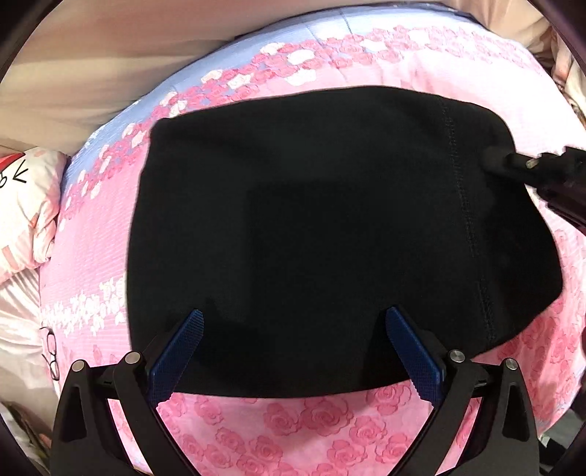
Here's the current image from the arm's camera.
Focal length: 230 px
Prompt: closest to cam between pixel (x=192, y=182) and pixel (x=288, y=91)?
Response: pixel (x=192, y=182)

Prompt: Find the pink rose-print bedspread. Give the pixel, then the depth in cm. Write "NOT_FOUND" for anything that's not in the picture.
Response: (x=293, y=425), 13.5 centimeters

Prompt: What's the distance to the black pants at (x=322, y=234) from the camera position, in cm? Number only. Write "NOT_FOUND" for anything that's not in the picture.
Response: 14.9

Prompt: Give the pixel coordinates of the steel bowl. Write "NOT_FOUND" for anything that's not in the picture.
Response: NOT_FOUND

